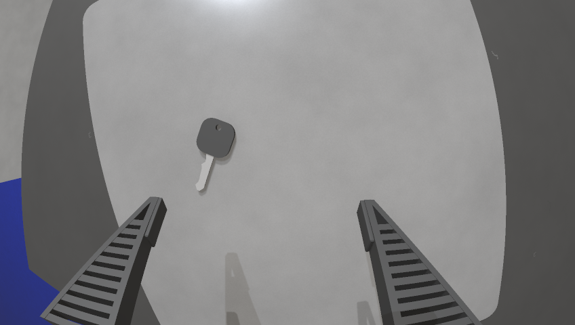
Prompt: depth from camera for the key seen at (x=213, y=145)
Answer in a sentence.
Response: The key seen at (x=213, y=145) is at a depth of 17.4 centimeters.

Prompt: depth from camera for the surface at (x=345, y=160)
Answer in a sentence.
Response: The surface at (x=345, y=160) is at a depth of 17.3 centimeters.

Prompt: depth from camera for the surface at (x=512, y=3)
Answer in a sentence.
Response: The surface at (x=512, y=3) is at a depth of 14.8 centimeters.

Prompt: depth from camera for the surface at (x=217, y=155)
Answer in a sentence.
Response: The surface at (x=217, y=155) is at a depth of 17.4 centimeters.

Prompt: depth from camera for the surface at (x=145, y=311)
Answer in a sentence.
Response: The surface at (x=145, y=311) is at a depth of 20.2 centimeters.

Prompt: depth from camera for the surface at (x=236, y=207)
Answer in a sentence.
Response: The surface at (x=236, y=207) is at a depth of 18.1 centimeters.

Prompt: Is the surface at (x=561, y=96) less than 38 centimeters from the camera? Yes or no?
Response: yes

